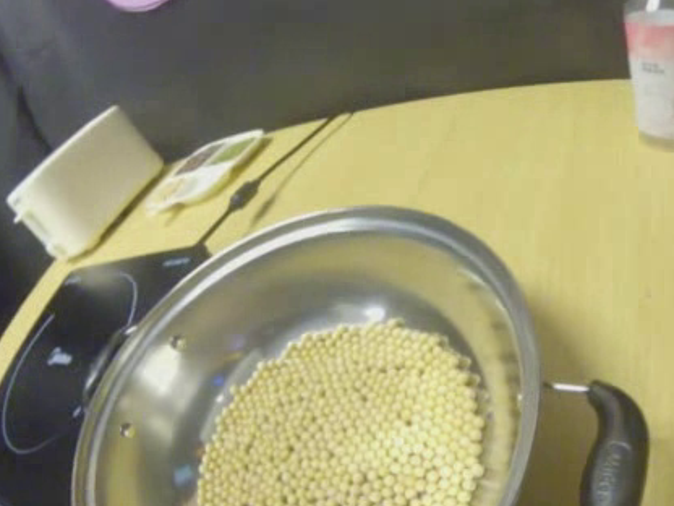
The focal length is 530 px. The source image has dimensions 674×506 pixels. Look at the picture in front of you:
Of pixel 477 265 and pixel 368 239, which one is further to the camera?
pixel 368 239

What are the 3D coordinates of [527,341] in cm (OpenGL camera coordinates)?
(7.4, -3.9, -19.0)

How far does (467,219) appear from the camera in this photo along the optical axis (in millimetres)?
397

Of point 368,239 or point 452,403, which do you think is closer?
point 452,403

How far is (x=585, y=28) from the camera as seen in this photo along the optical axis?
0.466m

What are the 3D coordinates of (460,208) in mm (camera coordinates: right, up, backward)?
(98, 42, -412)

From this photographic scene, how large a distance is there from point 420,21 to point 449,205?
0.280 meters

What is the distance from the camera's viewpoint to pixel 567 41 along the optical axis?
48.8 centimetres

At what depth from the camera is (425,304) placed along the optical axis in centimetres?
30.2

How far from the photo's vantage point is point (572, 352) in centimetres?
26.1

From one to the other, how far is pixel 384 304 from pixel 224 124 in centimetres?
53.9

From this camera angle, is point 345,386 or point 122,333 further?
point 122,333

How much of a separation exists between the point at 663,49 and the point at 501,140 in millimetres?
189

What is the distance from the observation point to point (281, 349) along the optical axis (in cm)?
35.7

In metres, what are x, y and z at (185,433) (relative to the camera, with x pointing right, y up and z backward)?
(-0.111, -0.127, -0.327)

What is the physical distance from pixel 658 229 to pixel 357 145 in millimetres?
363

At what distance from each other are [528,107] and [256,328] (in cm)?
37.2

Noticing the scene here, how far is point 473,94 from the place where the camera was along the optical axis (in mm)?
582

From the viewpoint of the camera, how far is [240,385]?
350 mm

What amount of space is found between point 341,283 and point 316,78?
1.376ft

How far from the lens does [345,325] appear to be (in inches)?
13.57

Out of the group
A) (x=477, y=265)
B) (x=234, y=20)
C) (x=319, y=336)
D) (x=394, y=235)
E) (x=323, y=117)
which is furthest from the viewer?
(x=323, y=117)

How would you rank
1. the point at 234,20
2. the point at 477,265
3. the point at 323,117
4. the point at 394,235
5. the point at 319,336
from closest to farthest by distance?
the point at 477,265
the point at 394,235
the point at 319,336
the point at 234,20
the point at 323,117
